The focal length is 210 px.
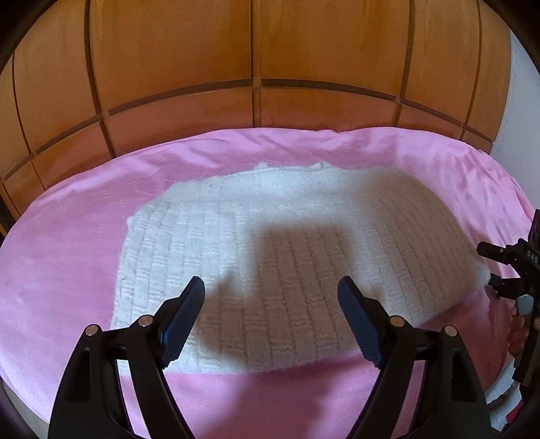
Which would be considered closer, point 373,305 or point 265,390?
point 373,305

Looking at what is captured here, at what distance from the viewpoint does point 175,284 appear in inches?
6.55

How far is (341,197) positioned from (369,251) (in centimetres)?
8.7

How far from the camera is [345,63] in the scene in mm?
333

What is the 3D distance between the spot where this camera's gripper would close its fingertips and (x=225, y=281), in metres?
0.06

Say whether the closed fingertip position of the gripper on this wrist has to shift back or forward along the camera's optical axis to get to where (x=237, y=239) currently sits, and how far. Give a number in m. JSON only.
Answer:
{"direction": "forward", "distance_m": 0.073}

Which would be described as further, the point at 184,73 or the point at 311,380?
the point at 184,73

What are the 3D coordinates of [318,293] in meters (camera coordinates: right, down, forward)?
(0.042, 0.057, 0.163)

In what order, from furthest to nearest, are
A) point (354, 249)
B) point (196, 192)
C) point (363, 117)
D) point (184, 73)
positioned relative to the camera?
1. point (363, 117)
2. point (184, 73)
3. point (196, 192)
4. point (354, 249)

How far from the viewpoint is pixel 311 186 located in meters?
0.27

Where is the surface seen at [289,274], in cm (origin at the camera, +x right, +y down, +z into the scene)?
(1.9, 4.3, 17.6)

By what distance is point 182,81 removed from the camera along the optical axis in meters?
0.32

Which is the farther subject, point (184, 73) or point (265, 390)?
point (184, 73)

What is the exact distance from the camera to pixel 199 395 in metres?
0.13

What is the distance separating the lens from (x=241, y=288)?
6.53 inches

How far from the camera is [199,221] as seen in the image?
22.2cm

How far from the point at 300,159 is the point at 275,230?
215 mm

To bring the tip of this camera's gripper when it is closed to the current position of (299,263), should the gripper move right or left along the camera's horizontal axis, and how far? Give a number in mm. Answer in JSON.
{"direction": "right", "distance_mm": 29}

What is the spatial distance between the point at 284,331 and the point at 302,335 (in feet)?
0.04

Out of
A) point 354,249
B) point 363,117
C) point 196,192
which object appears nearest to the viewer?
point 354,249

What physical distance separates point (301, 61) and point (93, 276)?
1.746 feet

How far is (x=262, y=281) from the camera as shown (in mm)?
171

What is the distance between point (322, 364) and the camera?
150 millimetres

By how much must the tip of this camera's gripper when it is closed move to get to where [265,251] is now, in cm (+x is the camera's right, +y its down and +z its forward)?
(-0.2, -1.0, 6.3)

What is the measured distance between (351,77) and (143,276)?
53.1 centimetres

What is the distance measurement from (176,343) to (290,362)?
0.09 meters

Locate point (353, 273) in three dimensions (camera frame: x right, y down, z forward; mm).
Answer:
(80, 44, 178)
